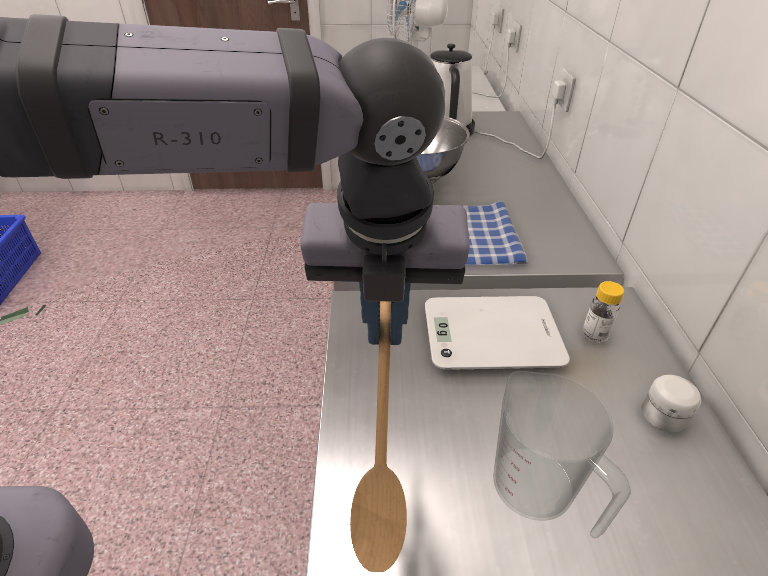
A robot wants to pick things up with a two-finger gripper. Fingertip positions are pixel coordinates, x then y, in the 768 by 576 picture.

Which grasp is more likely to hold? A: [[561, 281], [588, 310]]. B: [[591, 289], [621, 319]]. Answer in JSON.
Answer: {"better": "B", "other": "misses"}

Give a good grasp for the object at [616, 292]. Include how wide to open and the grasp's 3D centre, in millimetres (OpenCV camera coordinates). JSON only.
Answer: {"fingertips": [[586, 297], [625, 310]], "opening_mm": 61, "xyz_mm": [360, 26, 818]}

